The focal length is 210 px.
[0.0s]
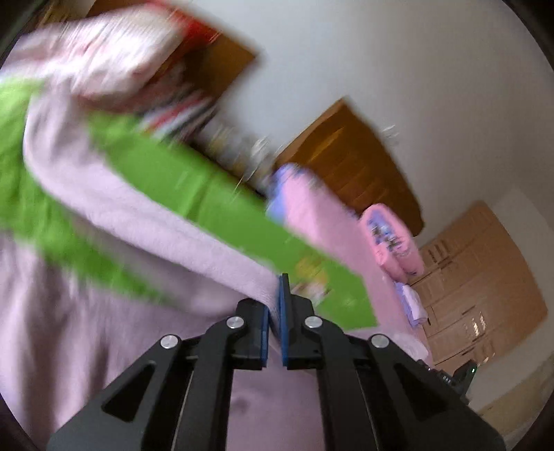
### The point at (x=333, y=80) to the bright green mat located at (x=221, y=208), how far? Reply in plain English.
I get 55.7 inches.

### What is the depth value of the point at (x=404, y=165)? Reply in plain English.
About 67.7 inches.

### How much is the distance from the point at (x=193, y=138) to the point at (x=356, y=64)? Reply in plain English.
The distance is about 48.3 inches.

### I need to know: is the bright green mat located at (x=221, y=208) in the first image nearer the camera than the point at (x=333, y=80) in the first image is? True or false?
True.

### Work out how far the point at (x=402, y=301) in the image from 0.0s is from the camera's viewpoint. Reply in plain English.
Approximately 56.9 inches.

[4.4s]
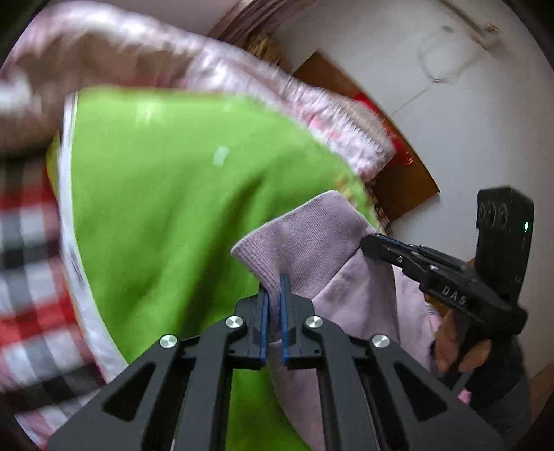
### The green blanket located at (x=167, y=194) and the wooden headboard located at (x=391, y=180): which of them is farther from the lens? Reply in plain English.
The wooden headboard, it's more distant.

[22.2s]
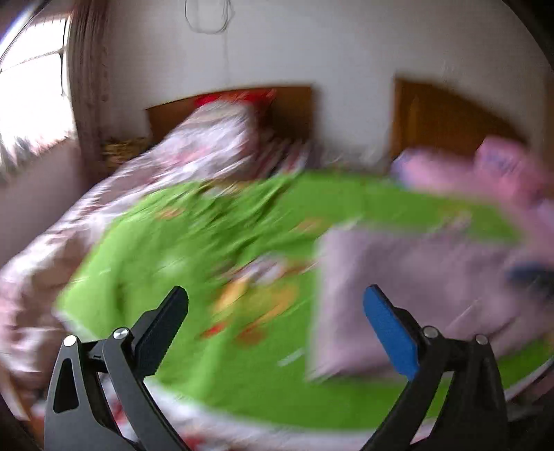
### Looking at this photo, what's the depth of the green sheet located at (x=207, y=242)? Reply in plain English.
It's roughly 13.9 inches from the lens.

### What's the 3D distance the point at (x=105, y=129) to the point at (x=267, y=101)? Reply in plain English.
Roughly 68.1 inches in a straight line.

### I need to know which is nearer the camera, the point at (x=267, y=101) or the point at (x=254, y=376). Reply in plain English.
The point at (x=254, y=376) is in front.

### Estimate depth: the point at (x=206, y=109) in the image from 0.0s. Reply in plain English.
42.7 inches.

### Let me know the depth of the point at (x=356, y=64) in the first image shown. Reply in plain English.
Roughly 43.8 inches from the viewpoint.

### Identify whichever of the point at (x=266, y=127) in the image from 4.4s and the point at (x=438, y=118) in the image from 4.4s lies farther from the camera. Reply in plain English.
The point at (x=438, y=118) in the image from 4.4s, I'd say.

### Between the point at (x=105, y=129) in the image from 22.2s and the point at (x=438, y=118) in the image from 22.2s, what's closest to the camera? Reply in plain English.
Going with the point at (x=438, y=118) in the image from 22.2s.

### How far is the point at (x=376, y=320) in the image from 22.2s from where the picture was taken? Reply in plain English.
It's roughly 3.7 inches from the lens.

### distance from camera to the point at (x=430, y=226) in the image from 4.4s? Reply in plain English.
Estimated at 53.8 inches.

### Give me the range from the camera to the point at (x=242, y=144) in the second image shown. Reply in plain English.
That's 8.5 inches.

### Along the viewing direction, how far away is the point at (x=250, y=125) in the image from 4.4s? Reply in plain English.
The depth is 9.7 inches.

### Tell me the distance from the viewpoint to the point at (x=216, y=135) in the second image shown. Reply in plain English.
Approximately 8.1 inches.

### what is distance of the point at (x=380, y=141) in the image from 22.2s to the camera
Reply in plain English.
It's roughly 59.3 inches from the lens.

